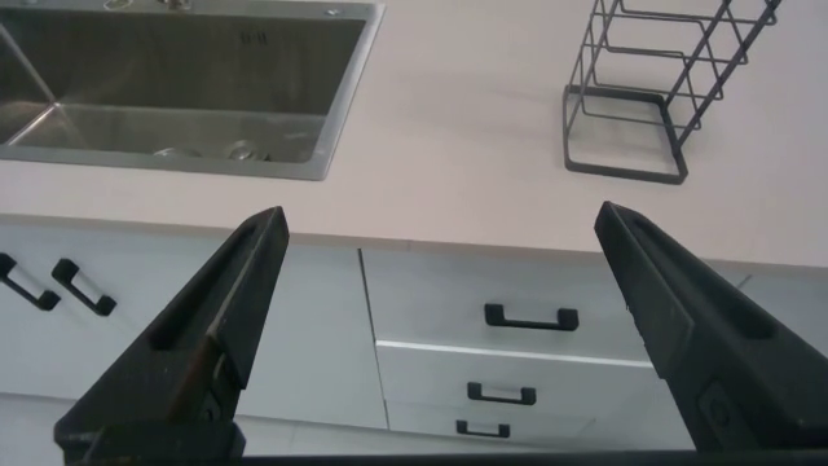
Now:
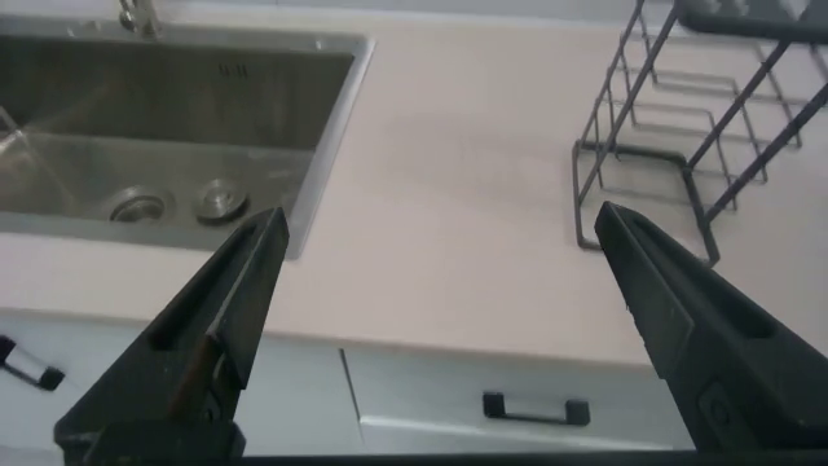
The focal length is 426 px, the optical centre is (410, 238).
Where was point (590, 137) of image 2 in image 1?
[576, 80]
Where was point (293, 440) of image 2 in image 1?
[313, 375]
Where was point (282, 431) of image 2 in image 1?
[304, 363]
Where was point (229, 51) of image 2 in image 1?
[249, 20]
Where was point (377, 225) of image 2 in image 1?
[389, 154]
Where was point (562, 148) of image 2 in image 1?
[553, 92]
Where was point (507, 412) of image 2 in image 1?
[506, 319]
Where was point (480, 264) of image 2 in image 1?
[479, 182]
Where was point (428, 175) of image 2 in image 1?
[433, 115]
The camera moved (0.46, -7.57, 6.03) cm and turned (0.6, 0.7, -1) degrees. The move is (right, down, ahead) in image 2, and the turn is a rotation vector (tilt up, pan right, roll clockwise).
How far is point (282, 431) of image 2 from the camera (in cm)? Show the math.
Same point in image 1: (304, 363)
Lens distortion: small
Without the rotation = (304, 363) rotated by (-0.6, -0.7, 1) degrees = (296, 366)
Disparity in y = 366 - 431 = -65 px
Pixels from centre = 366 - 238 = 128 px
Depth = (focal length * move down - pixels from centre * move ahead) / disparity = (426 * (-7.57) - 128 * 6.03) / (-65) = (-3224.82 - 771.84) / (-65) = -3996.66 / (-65) = 61.5 cm
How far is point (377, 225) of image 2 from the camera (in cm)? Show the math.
Same point in image 1: (389, 154)
Lens distortion: small
Without the rotation = (389, 154) rotated by (-0.6, -0.7, 1) degrees = (385, 158)
Disparity in y = 158 - 225 = -67 px
Pixels from centre = 158 - 238 = -80 px
Depth = (focal length * move down - pixels from centre * move ahead) / disparity = (426 * (-7.57) - (-80) * 6.03) / (-67) = (-3224.82 - (-482.4)) / (-67) = -2742.42 / (-67) = 40.9 cm
